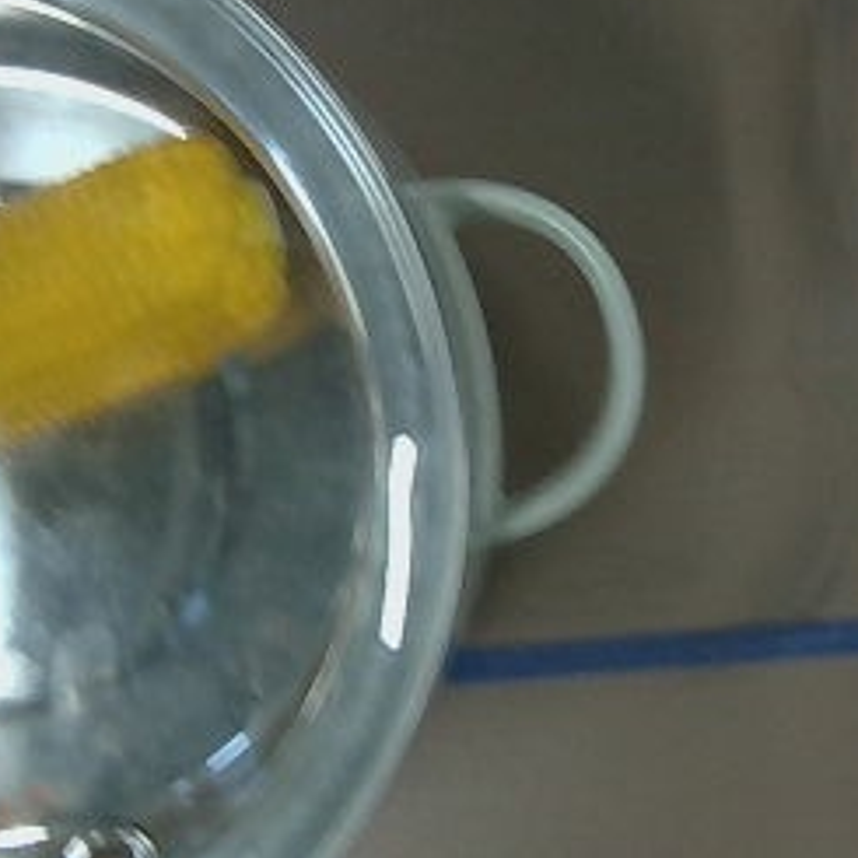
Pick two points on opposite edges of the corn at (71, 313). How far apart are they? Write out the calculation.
Actual size ≈ 4.9 cm
Endpoints: (23, 199), (112, 409)
Size in pixels = √((112 - 23)² + (409 - 199)²) = 228 px
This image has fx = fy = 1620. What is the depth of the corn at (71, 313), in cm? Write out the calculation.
Distance from the camera = focal length × actual size / size in pixels = 1620 × 4.9 / 228 = 34.8 cm
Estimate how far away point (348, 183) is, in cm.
30.2
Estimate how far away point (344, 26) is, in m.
0.43
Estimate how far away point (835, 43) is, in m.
0.43
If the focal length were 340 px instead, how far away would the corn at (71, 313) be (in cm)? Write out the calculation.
Distance from the camera = focal length × actual size / size in pixels = 340 × 4.9 / 228 = 7.3 cm
